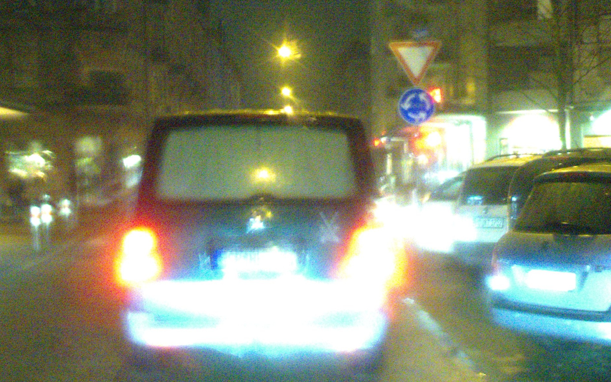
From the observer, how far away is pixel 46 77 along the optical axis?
2050 inches

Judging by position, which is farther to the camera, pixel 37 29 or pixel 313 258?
pixel 37 29

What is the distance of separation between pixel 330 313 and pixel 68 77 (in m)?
46.3

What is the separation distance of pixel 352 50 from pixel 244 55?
36.7 feet

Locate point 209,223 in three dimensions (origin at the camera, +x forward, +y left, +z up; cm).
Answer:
(747, 64, -21)

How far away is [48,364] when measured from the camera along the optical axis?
9.02m

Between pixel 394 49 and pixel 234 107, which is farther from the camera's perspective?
pixel 394 49

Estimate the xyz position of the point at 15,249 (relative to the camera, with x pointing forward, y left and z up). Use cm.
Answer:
(2083, 536, -108)

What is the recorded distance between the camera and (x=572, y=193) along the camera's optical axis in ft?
26.7

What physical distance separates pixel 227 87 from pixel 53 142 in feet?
151

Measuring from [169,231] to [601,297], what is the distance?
119 inches

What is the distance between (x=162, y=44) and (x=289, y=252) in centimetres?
6101

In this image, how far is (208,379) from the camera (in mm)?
7453

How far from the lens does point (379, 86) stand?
18449 millimetres

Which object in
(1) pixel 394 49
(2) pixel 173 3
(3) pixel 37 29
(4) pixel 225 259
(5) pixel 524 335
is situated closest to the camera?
(4) pixel 225 259

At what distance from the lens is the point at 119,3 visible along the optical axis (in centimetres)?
5306

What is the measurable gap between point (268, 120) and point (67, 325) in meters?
4.57

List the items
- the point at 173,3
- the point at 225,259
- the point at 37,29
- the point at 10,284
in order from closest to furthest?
the point at 225,259 → the point at 10,284 → the point at 37,29 → the point at 173,3

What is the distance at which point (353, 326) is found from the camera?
743cm

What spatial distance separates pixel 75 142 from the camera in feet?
171

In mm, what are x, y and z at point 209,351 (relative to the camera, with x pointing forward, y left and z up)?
(7369, 629, -1044)

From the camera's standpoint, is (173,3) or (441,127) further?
(173,3)

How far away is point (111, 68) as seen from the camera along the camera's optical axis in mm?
52463
